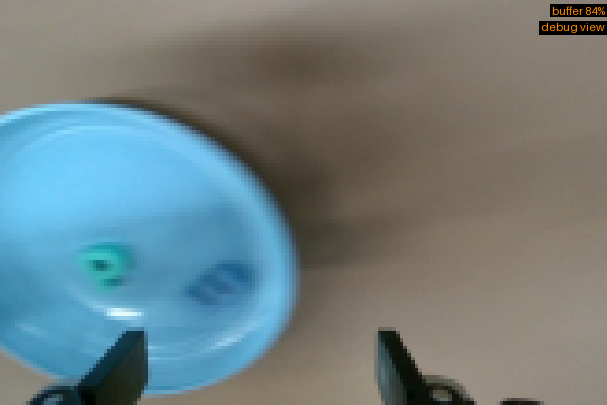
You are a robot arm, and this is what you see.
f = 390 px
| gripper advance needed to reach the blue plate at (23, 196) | 57 mm |
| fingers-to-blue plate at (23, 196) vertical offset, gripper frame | 53 mm up |
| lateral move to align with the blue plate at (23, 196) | 138 mm left |
